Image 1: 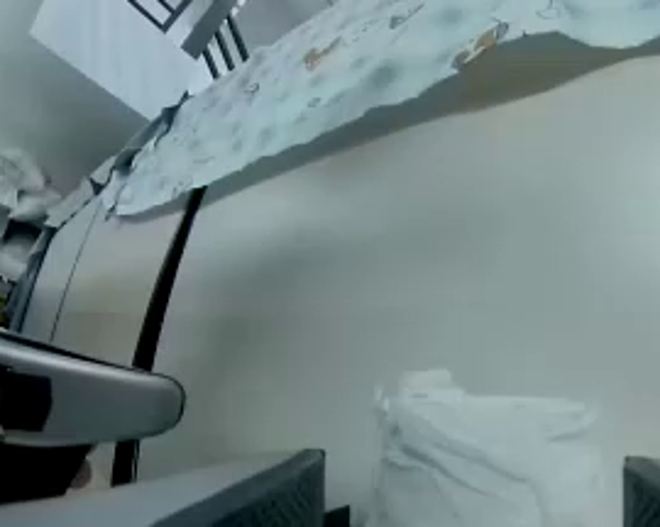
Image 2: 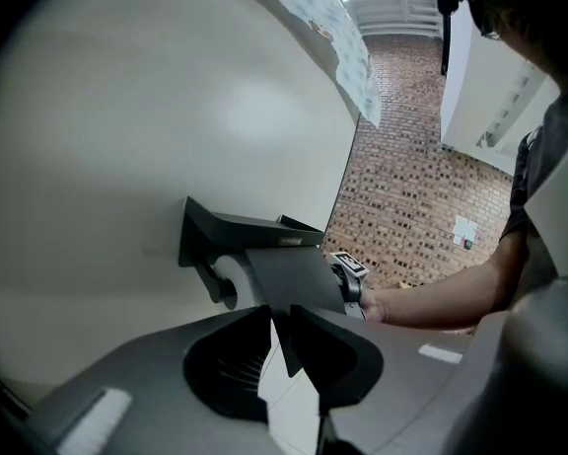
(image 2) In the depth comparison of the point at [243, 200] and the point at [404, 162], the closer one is the point at [243, 200].
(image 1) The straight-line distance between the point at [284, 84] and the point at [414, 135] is 35.6 centimeters.
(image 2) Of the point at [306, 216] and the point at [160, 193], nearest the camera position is the point at [160, 193].
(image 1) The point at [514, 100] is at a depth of 27.5 centimeters.
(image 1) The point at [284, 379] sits 34.6 centimeters from the camera.
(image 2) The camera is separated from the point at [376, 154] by 201.6 centimeters.
